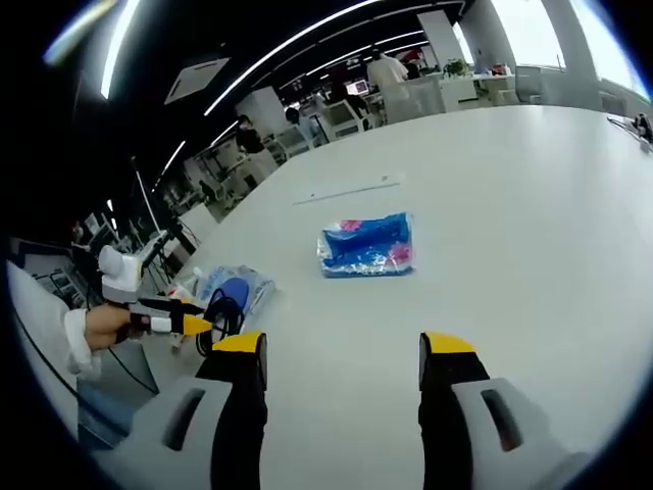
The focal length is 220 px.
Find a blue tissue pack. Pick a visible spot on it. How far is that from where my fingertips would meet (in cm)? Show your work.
Where the fingertips would meet: pixel (355, 326), depth ≈ 12.8 cm
Blue tissue pack: pixel (354, 247), depth ≈ 30.1 cm
Forward = object depth - fingertip depth = 30.1 - 12.8 = 17.3 cm
Right of the fingertips ≈ 1.3 cm
Down from the fingertips ≈ -4.3 cm
Total distance = √(forward² + right² + down²) = √(17.3² + 1.3² + (-4.3)²) = 17.9 cm
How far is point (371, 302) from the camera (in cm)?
23.6
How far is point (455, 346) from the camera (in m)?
0.083
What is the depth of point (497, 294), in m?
0.167
